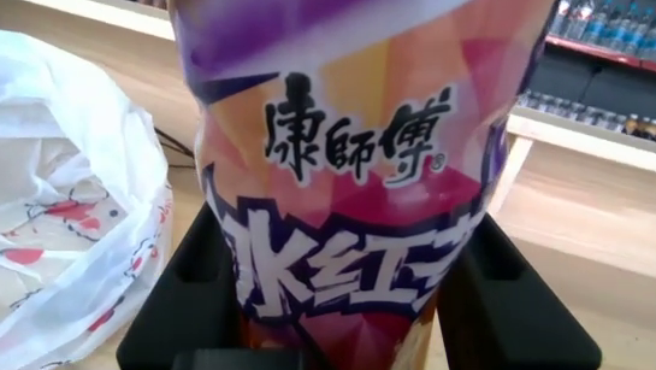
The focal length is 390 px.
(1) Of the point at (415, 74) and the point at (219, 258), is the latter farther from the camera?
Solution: Yes
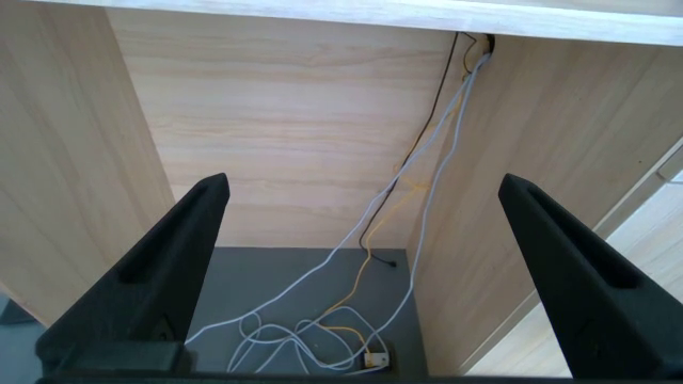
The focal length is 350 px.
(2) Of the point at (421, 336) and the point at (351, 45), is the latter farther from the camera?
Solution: No
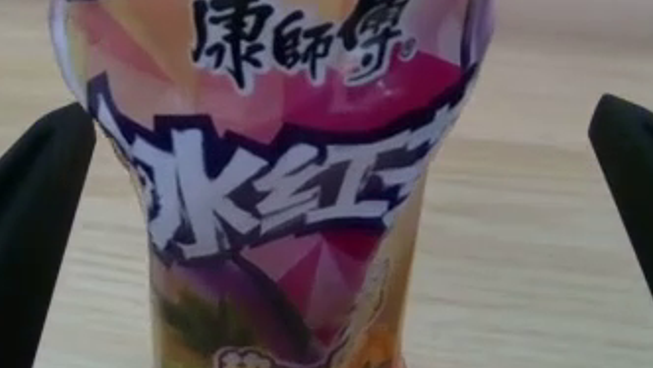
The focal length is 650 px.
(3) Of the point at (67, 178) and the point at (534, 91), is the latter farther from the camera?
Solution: Yes
